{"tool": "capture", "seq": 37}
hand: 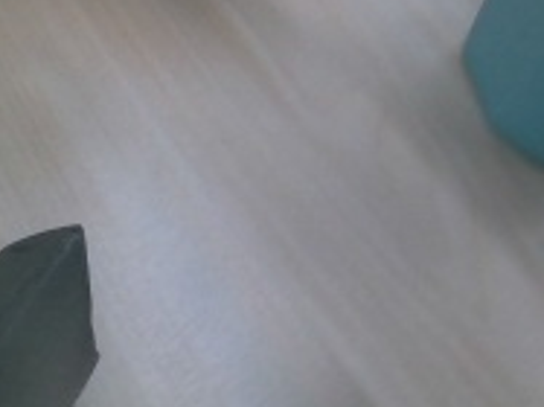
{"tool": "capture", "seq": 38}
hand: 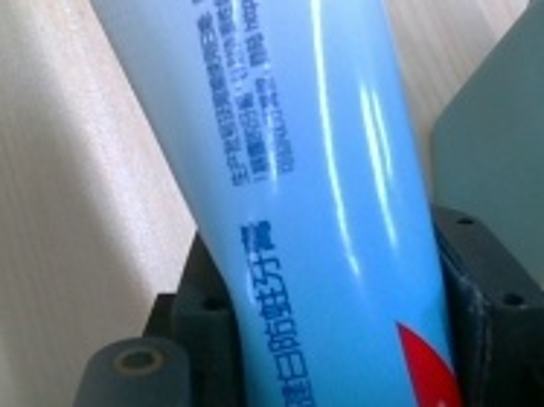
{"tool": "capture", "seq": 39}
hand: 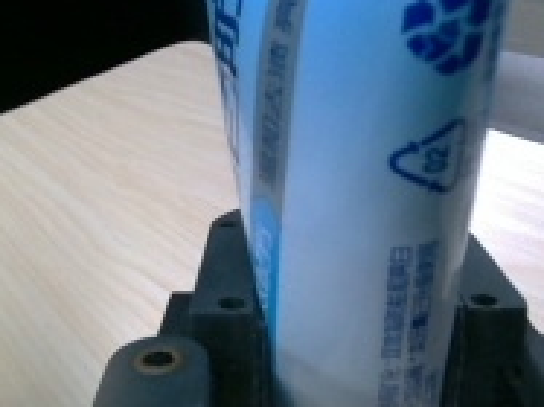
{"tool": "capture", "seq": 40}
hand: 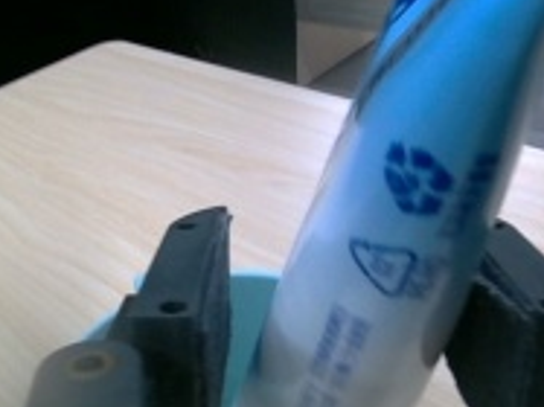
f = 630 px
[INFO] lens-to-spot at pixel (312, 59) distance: 1927 mm.
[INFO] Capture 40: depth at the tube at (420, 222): 63 mm.
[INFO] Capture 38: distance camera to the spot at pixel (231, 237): 75 mm.
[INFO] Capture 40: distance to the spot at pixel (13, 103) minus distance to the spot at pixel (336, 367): 491 mm.
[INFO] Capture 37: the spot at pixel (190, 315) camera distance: 146 mm.
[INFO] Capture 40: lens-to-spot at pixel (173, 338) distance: 73 mm.
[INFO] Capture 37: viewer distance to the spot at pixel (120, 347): 139 mm.
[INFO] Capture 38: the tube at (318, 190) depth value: 71 mm.
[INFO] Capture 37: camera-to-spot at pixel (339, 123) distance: 184 mm.
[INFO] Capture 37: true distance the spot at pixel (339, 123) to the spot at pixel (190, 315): 73 mm.
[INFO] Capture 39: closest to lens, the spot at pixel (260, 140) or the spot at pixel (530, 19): The spot at pixel (260, 140).
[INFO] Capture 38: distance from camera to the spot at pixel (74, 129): 175 mm.
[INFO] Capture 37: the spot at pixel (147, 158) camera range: 164 mm.
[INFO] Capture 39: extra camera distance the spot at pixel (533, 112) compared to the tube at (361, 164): 1607 mm.
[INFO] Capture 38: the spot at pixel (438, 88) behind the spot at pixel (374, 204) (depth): 151 mm.
